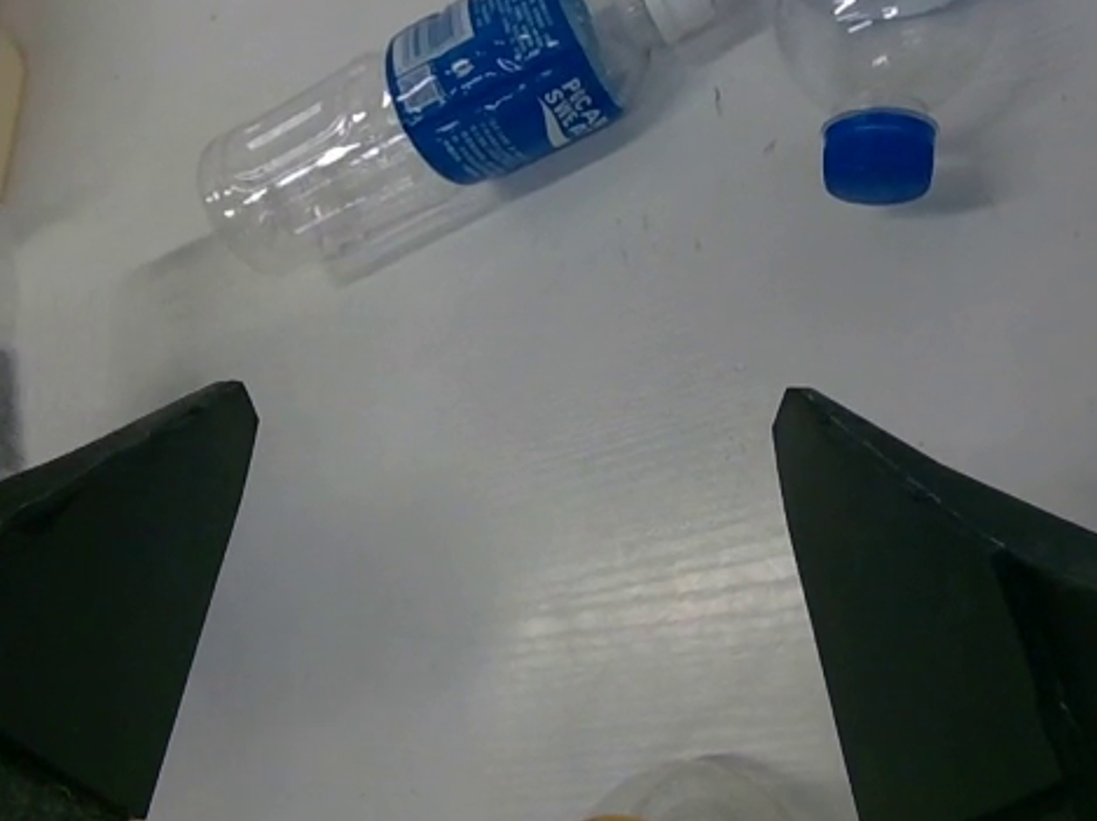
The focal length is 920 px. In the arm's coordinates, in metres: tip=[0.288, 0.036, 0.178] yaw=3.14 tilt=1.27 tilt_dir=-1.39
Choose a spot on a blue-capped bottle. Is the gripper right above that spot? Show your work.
Blue-capped bottle: at (885, 3)
Where the gripper would land: (805, 510)
Gap right in the image: about 0.051 m
Gap up in the image: about 0.133 m
Image right, in the arm's axes = (cos(yaw), sin(yaw)) = (cos(3.14), sin(3.14)) = (-1.000, 0.002)
Image up, in the arm's axes = (-sin(yaw), cos(yaw)) = (-0.002, -1.000)
Move = gap right * image right + gap up * image up = 0.051 * (-1.000, 0.002) + 0.133 * (-0.002, -1.000) = (-0.051, -0.133) m
Target = tip + move = (0.288, 0.036) + (-0.051, -0.133) = (0.237, -0.097) m
Length of the move = sqrt((-0.051)^2 + (-0.133)^2) = 0.142 m
Lined up (within 0.02 m)? 0.142 >= 0.02, so no
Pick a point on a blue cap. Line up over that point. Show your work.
Blue cap: at (880, 150)
Where the gripper would land: (805, 510)
Gap right in the image: about 0.043 m
Gap up in the image: about 0.092 m
Image right, in the arm's axes = (cos(yaw), sin(yaw)) = (cos(3.14), sin(3.14)) = (-1.000, 0.002)
Image up, in the arm's axes = (-sin(yaw), cos(yaw)) = (-0.002, -1.000)
Move = gap right * image right + gap up * image up = 0.043 * (-1.000, 0.002) + 0.092 * (-0.002, -1.000) = (-0.043, -0.092) m
Target = tip + move = (0.288, 0.036) + (-0.043, -0.092) = (0.245, -0.056) m
Length of the move = sqrt((-0.043)^2 + (-0.092)^2) = 0.102 m
Already lined up (within 0.02 m)? 0.102 >= 0.02, so no
